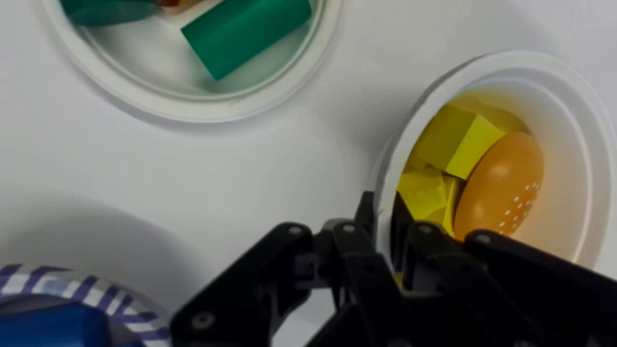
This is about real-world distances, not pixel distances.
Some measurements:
[request] Point (418, 189) and point (246, 221): distance?
[reply] about 10.2 centimetres
[request] Point (102, 71) and point (365, 258): distance?
[reply] about 16.2 centimetres
[request] Point (303, 132) and point (304, 74): distance?
[reply] about 3.4 centimetres
[request] Is point (102, 71) more remote from the camera than point (246, 221)? Yes or no?
[reply] no
[request] How far back from the lens is point (418, 189)?
[reply] about 16.4 centimetres
[request] Find which of point (365, 258) and point (6, 154) lies farther from the camera.
[reply] point (6, 154)
[request] So how far away from us is point (304, 74) in this picture?
[reply] about 19.6 centimetres
